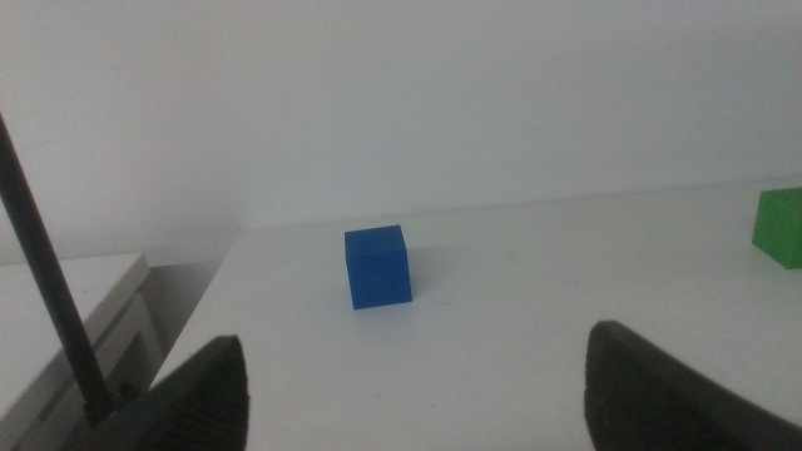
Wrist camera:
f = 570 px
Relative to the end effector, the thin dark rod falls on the left.
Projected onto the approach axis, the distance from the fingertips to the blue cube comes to 32.6 cm.
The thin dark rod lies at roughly 39.1 cm from the camera.
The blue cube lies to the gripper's left.
